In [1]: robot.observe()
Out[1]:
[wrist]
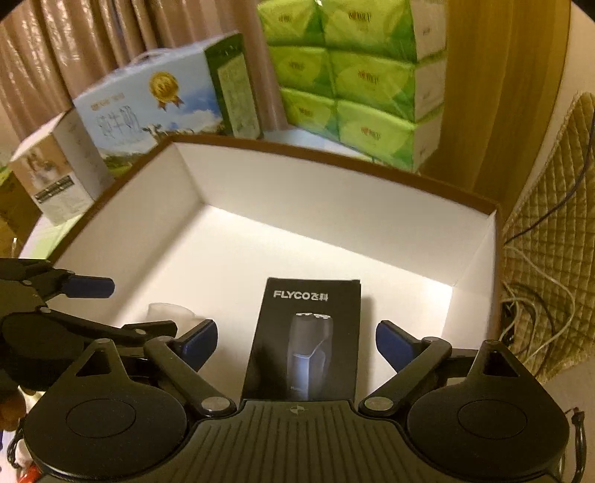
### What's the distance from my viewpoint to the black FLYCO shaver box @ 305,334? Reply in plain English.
Around 8 in.

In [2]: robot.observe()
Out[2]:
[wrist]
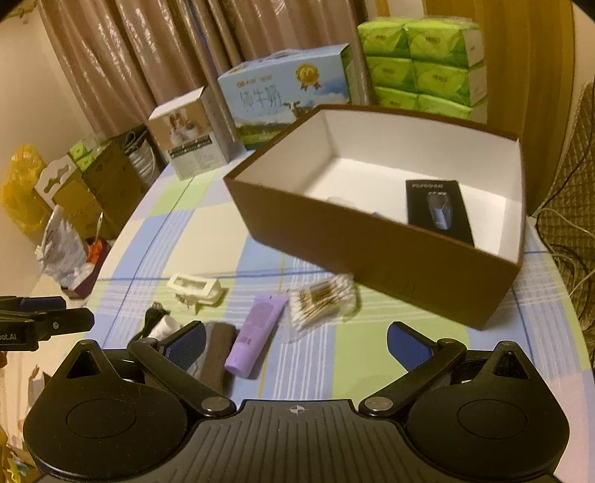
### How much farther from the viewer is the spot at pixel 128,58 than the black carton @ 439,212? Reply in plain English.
Estimated 29 in.

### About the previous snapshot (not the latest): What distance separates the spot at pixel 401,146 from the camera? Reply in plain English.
The depth is 13 in.

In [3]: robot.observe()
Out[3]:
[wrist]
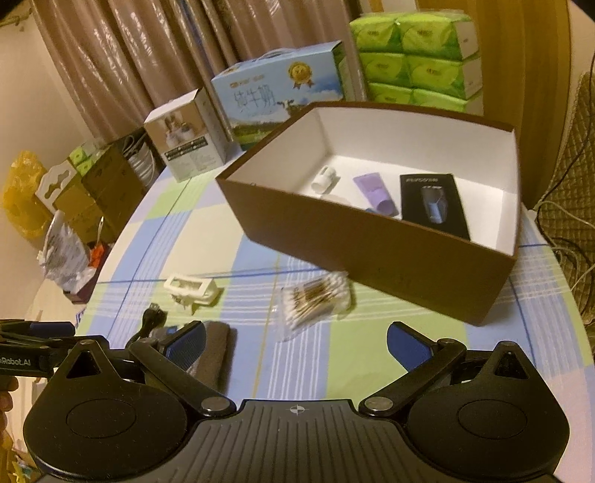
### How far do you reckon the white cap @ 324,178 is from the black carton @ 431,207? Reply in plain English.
My estimate is 7 in.

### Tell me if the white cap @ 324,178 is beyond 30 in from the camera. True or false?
False

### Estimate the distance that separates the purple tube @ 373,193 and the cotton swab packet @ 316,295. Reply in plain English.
Estimated: 7 in.

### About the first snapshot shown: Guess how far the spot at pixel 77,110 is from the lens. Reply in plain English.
Approximately 12 in.

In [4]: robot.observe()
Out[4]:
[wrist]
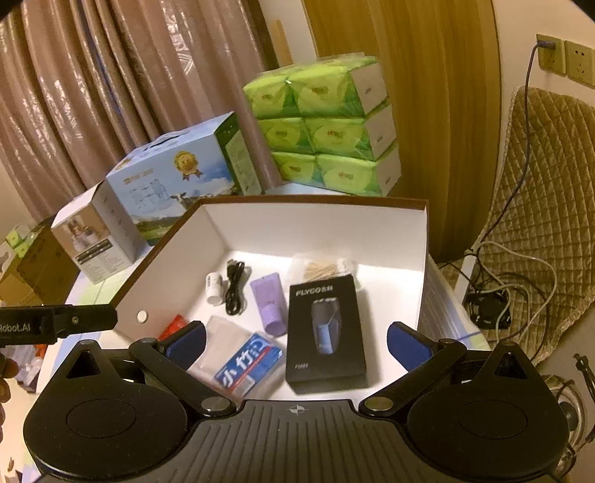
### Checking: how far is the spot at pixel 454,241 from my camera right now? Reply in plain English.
I'd estimate 32 in.

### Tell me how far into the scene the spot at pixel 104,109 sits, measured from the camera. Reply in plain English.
Around 40 in.

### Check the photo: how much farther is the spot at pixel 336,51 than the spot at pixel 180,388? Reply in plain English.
About 15 in further away.

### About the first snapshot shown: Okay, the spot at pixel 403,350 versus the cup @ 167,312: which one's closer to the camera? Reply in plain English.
the spot at pixel 403,350

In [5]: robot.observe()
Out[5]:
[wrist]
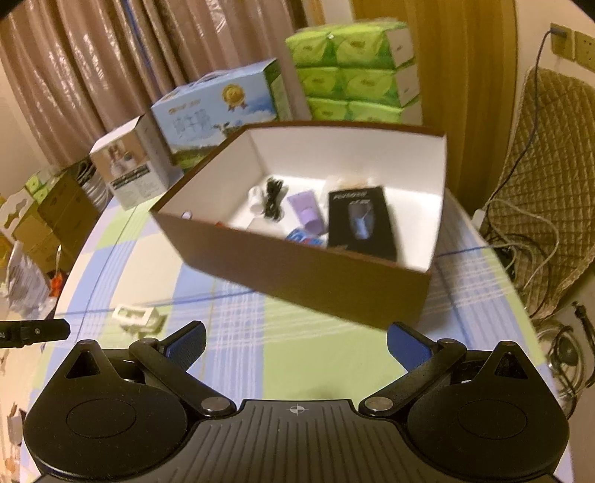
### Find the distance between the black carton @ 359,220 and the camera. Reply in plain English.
Roughly 13 in.

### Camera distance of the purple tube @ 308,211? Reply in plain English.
About 15 in.

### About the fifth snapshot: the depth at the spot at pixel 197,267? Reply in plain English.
Somewhere near 16 in.

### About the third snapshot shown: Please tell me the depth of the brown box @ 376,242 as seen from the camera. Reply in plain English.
Looks like 10 in.

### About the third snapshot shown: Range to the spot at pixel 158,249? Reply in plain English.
That's 19 in.

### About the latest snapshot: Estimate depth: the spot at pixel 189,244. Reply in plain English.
I'd say 13 in.

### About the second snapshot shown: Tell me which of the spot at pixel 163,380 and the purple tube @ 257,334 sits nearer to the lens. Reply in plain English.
The spot at pixel 163,380 is closer.

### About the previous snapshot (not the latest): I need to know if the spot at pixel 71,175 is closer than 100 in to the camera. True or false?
True

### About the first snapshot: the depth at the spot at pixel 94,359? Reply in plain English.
3 in, roughly.

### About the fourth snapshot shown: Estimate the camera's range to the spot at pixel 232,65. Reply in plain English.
42 in or so.

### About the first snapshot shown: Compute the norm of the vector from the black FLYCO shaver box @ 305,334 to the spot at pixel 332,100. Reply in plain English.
Approximately 13 in.

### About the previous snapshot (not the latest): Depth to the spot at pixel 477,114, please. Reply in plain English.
It's 22 in away.

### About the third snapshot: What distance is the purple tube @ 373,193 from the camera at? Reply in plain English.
Depth: 15 in.

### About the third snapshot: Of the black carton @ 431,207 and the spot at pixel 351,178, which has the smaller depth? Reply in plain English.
The black carton @ 431,207 is the nearer one.

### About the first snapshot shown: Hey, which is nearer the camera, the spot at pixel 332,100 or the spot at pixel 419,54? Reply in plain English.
The spot at pixel 419,54 is in front.

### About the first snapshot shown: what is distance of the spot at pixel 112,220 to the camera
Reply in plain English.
10 in.

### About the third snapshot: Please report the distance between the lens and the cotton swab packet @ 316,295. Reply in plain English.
That's 12 in.

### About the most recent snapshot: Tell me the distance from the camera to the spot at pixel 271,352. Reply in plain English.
Roughly 12 in from the viewpoint.

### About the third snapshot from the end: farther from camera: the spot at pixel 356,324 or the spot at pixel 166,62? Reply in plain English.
That's the spot at pixel 166,62.

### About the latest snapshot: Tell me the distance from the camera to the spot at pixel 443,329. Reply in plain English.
The camera is 10 in from the spot at pixel 443,329.

